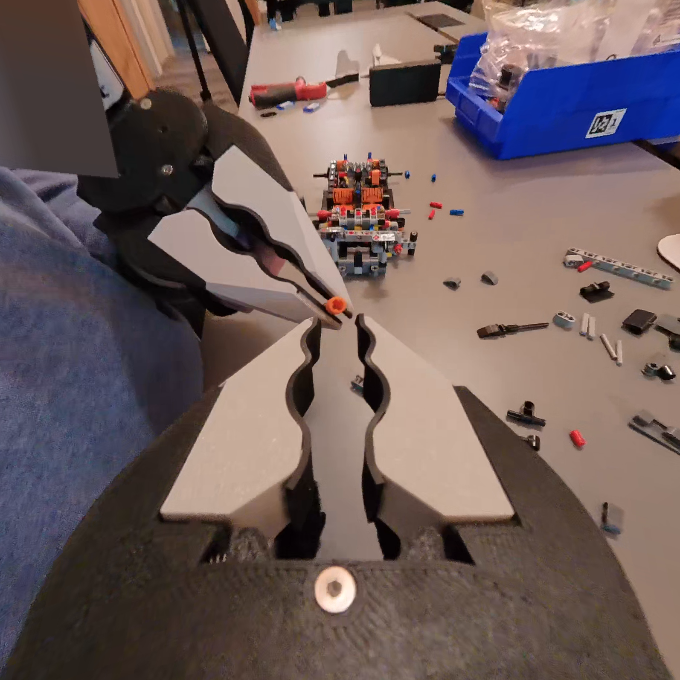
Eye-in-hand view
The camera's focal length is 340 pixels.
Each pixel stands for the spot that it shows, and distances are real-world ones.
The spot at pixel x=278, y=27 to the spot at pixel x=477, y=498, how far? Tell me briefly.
Estimated: 177.4 cm.
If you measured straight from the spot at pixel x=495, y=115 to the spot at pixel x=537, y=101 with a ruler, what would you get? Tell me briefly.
Around 4.8 cm, point to point.
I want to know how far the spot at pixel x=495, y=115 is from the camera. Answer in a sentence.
The camera is 46.2 cm from the spot at pixel x=495, y=115.
